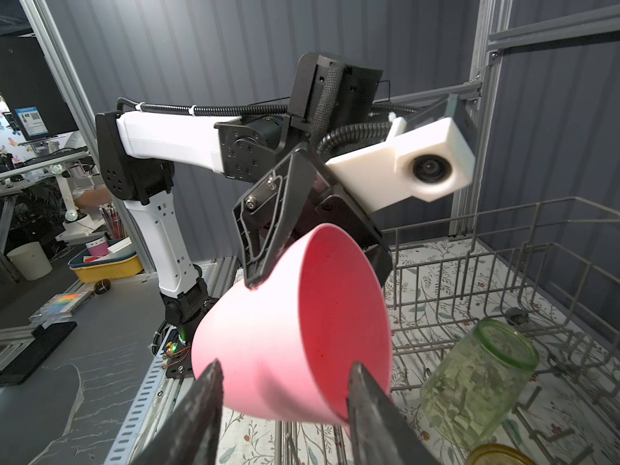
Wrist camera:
Query: If you want to line up with the green ribbed cup seen at <478, 387>, is it a left or a right move?
Result: right
Query: To get the green ribbed cup seen at <478, 387> straight ahead of the gripper, up or down in its camera view?
Result: down
Query: Along the approach axis only, how far from the fingertips to the green ribbed cup seen at <478, 387> (m)?
Result: around 0.121 m
